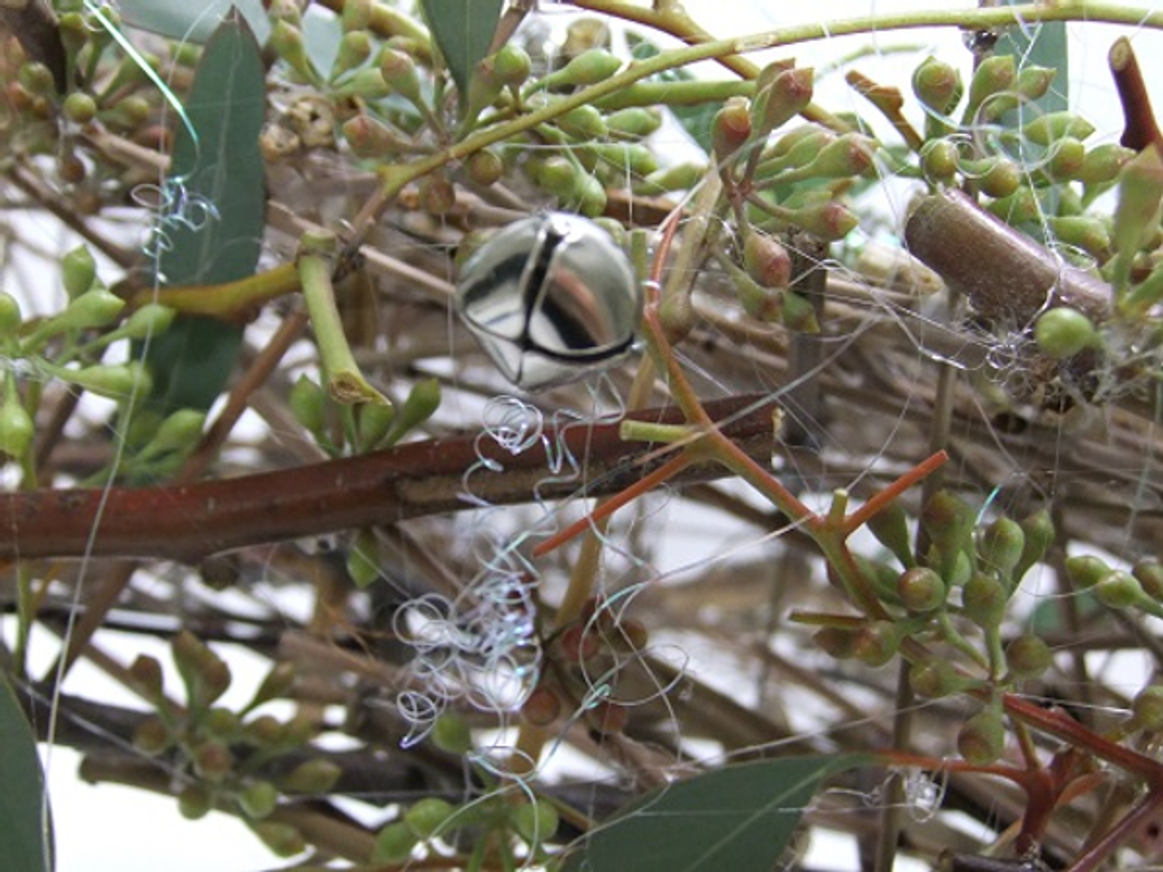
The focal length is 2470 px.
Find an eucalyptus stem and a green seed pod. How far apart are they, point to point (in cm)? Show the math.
Eucalyptus stem: at (330, 322), depth ≈ 24.9 cm
Green seed pod: at (109, 378), depth ≈ 26.3 cm
Offset across the image ≈ 2.5 cm
Depth offset = 26.3 - 24.9 = 1.4 cm
Total distance = √(offset across the image² + depth offset²) = √(2.5² + 1.4²) = 2.9 cm
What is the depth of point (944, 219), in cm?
23.6
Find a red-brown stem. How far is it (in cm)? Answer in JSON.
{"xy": [617, 502], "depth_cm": 23.6}
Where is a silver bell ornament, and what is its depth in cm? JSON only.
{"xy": [551, 299], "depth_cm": 21.1}
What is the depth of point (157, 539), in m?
0.271
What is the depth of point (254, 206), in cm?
28.8
